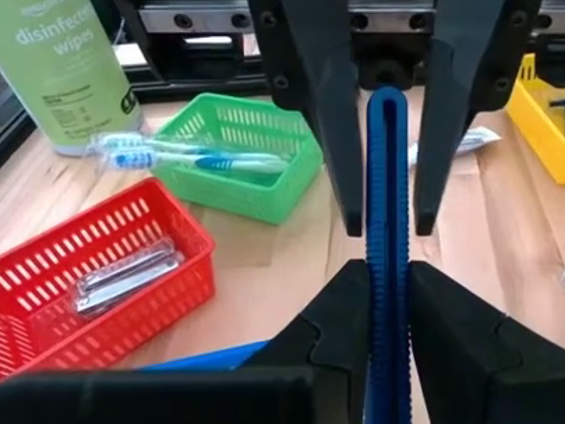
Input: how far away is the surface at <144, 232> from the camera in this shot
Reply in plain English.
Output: About 410 millimetres from the camera.
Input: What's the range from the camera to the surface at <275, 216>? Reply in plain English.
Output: Approximately 396 millimetres.
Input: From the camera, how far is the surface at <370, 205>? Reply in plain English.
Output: That's 105 millimetres.
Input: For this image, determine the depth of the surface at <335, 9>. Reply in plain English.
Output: Looks like 126 millimetres.
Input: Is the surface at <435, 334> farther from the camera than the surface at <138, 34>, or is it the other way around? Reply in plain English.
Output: That's the surface at <138, 34>.
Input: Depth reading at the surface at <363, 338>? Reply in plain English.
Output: Depth: 77 millimetres.
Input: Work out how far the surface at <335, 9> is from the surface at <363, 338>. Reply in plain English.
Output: 93 millimetres or so.
